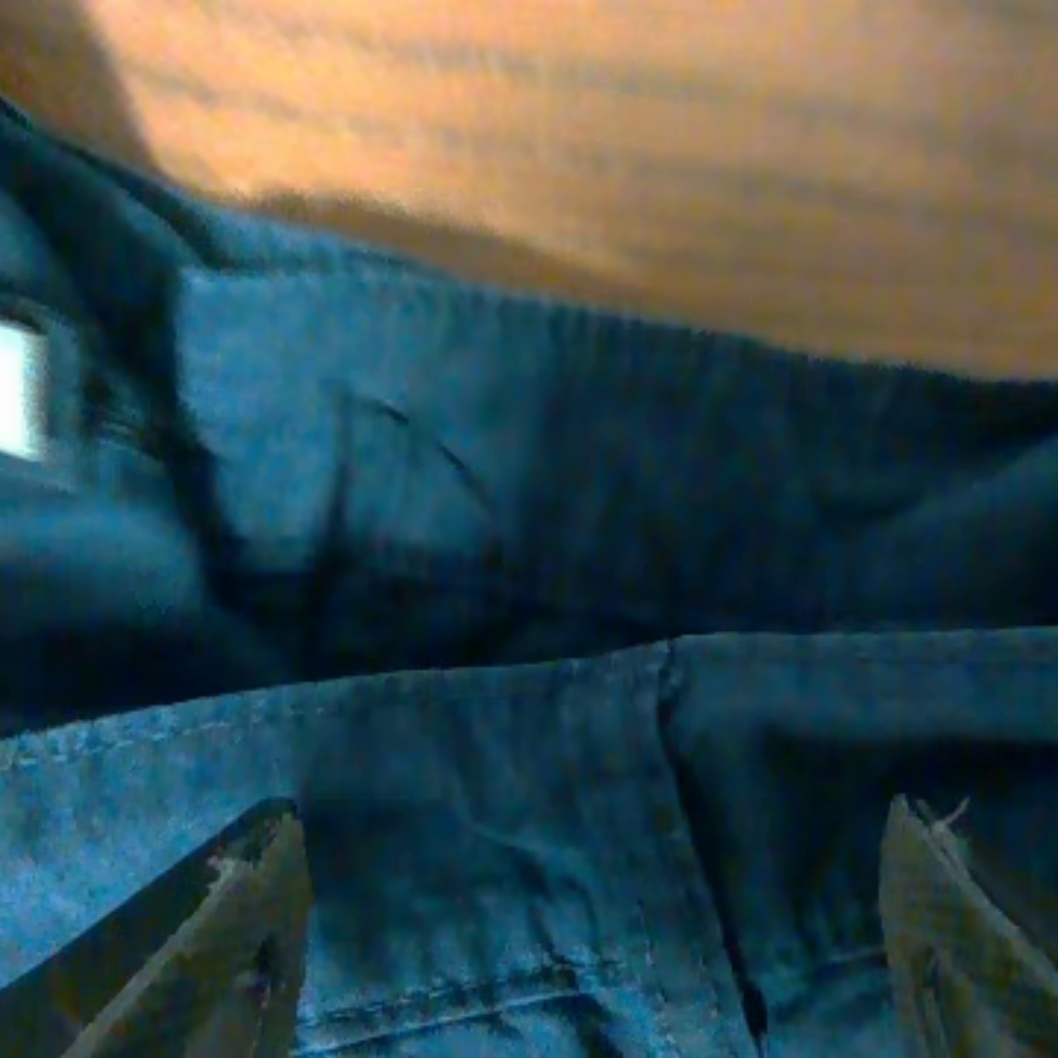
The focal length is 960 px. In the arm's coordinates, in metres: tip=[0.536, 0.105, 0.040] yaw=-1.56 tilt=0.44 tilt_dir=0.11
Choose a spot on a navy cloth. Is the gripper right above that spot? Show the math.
Navy cloth: at (580, 589)
Where the gripper would land: (598, 790)
Error right in the image: about -0.003 m
Error up in the image: about 0.026 m
Image right, in the arm's axes = (cos(yaw), sin(yaw)) = (cos(-1.56), sin(-1.56)) = (0.011, -1.000)
Image up, in the arm's axes = (-sin(yaw), cos(yaw)) = (1.000, 0.011)
Move = error right * image right + error up * image up = -0.003 * (0.011, -1.000) + 0.026 * (1.000, 0.011) = (0.026, 0.003) m
New position = tip + move = (0.536, 0.105) + (0.026, 0.003) = (0.562, 0.108) m
Length of the move = sqrt(0.026^2 + 0.003^2) = 0.026 m
Lined up (within 0.02 m)? 0.026 >= 0.02, so no
